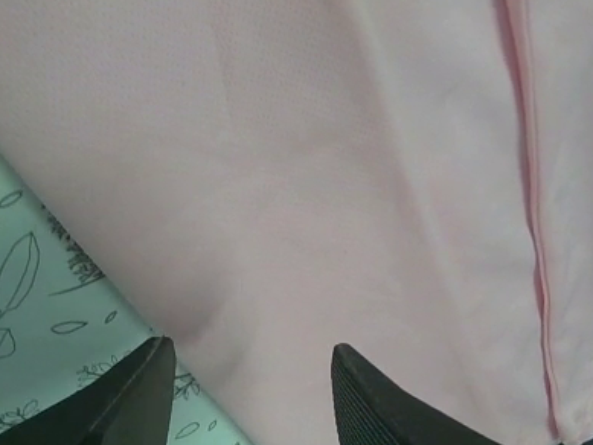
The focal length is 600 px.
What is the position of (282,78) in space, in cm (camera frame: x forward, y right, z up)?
(16.1, -0.4, 3.7)

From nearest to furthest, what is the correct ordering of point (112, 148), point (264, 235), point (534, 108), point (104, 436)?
point (104, 436) < point (112, 148) < point (264, 235) < point (534, 108)

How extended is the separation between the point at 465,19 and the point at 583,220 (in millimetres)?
138

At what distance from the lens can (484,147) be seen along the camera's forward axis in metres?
0.224

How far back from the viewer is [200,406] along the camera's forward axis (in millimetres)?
184

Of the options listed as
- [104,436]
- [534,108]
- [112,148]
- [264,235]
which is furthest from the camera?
[534,108]

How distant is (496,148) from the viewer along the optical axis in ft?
0.750

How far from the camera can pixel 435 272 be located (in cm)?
23.2

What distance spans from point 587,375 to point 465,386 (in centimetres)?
12.5

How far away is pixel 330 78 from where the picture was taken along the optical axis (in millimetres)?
171

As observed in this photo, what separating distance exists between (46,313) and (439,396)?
189mm

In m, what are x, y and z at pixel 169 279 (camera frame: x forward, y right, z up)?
(0.161, -0.035, -0.016)

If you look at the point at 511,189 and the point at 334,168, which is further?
the point at 511,189

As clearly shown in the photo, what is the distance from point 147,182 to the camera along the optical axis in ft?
0.483

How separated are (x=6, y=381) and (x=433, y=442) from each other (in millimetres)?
110

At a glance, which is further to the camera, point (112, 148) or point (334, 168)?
point (334, 168)

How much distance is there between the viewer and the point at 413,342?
24.1 centimetres

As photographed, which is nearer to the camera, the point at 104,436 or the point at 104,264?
the point at 104,436

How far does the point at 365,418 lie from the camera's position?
0.100 meters

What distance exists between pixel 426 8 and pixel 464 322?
0.440ft

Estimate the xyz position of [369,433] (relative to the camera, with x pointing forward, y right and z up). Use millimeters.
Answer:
(95, 12, -34)

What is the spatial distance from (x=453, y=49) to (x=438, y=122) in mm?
23

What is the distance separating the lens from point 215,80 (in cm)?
15.0
